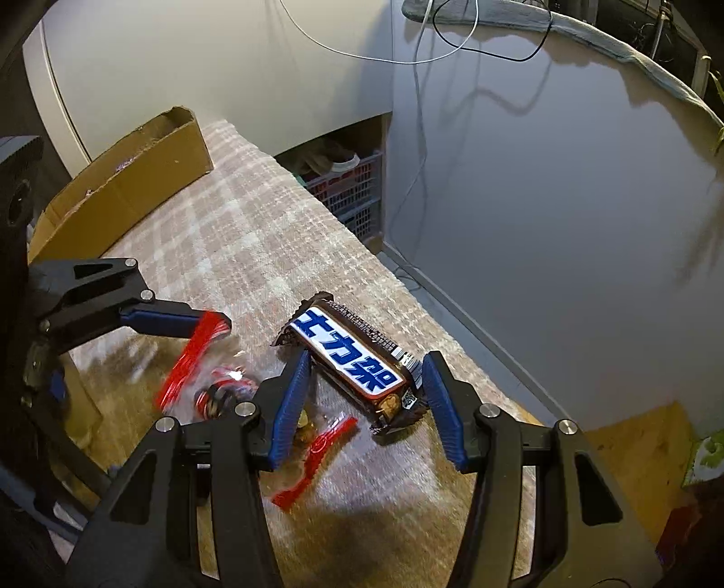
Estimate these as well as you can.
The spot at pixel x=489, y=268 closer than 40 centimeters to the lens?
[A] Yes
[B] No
B
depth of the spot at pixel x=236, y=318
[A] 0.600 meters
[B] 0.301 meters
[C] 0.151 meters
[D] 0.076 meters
C
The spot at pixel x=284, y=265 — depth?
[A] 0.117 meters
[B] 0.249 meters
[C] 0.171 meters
C
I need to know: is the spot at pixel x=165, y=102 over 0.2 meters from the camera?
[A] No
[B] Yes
B
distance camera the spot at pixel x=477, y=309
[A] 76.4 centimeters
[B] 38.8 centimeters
A
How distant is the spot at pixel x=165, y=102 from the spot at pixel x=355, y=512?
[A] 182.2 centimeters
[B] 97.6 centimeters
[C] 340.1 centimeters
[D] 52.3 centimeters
D
